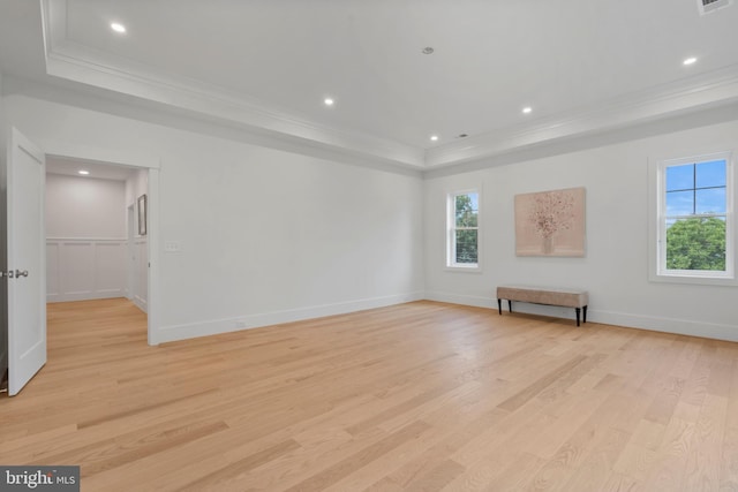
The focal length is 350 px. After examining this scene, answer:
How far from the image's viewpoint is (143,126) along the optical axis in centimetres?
402

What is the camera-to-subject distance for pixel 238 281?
15.5ft

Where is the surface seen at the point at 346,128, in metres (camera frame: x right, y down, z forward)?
(-0.36, -1.89, 5.58)

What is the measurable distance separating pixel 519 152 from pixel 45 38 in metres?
6.09

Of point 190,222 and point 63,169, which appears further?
point 63,169

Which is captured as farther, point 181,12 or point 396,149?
point 396,149

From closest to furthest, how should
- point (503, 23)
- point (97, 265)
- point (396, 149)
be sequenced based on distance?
1. point (503, 23)
2. point (396, 149)
3. point (97, 265)

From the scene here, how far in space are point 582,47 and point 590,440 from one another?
3.42m

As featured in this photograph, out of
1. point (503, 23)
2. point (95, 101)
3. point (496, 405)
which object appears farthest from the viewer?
point (95, 101)

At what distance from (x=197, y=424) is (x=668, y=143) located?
6.00 m

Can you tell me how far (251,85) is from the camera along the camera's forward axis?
13.5ft

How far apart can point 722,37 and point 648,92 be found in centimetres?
111

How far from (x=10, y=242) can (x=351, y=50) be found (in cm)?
326

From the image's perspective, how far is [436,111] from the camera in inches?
196

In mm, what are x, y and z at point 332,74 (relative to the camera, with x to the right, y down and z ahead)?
(-403, -1904, 3855)

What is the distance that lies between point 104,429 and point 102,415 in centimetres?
24

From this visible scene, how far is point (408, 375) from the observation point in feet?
10.0

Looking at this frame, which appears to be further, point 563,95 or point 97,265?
point 97,265

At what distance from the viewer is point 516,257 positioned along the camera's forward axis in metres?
5.98

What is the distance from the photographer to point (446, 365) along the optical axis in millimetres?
3287

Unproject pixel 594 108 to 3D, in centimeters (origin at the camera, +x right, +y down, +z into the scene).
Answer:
(310, -189, 479)

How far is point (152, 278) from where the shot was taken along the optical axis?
404 centimetres

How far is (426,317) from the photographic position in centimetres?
555
